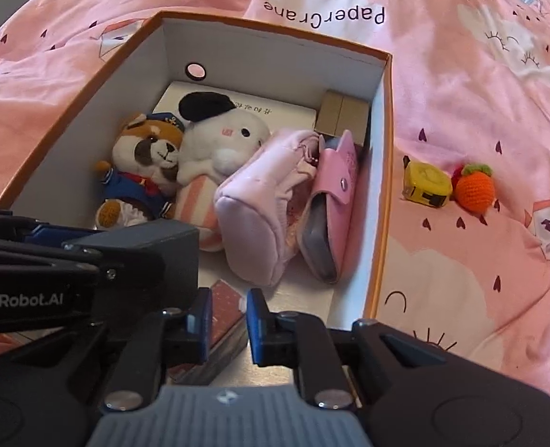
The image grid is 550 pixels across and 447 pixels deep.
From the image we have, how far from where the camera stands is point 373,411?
0.173 feet

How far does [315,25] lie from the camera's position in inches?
16.86

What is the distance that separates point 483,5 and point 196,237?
62.7 centimetres

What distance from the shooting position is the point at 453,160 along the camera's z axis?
35.2cm

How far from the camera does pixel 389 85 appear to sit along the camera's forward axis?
25.1cm

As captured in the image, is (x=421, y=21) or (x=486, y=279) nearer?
(x=486, y=279)

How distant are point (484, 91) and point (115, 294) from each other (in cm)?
45.6

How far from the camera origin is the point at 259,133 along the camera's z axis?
26.8 centimetres

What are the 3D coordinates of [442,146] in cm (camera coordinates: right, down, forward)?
(18.6, -8.1, 35.7)

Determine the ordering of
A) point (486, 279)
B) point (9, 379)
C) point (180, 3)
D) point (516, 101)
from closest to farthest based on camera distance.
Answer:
1. point (9, 379)
2. point (486, 279)
3. point (516, 101)
4. point (180, 3)

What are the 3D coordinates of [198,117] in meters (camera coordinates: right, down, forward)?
(-0.057, -0.080, 0.259)

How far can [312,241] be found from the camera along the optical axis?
24.0 cm

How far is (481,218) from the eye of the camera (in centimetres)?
32.1

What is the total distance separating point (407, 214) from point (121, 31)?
15.11 inches

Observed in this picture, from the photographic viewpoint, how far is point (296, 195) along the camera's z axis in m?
0.242

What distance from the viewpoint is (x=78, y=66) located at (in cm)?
30.6

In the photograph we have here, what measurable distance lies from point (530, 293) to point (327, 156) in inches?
9.61

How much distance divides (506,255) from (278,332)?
294 millimetres

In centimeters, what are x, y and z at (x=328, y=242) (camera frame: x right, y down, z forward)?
(3.6, 1.3, 23.7)

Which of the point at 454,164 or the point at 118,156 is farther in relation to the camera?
the point at 454,164

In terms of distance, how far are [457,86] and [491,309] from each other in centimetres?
24.4

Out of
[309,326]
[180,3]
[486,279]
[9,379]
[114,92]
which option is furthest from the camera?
[180,3]

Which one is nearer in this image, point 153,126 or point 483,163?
point 153,126
